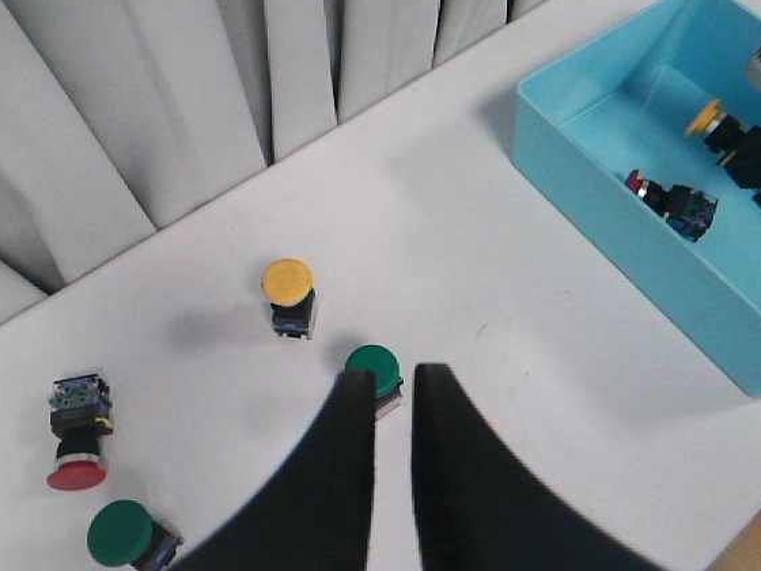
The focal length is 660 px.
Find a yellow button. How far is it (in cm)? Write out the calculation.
Location: (286, 283)
Endpoints: (269, 299), (304, 263)
Apparent size = √((304 - 269)² + (299 - 263)²) = 50 px
Actual size ≈ 3.7 cm
Depth = focal length × actual size / apparent size = 660 × 3.7 / 50 = 48.8 cm
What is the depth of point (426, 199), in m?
0.627
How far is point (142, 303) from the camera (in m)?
0.568
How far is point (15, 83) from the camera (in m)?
0.387
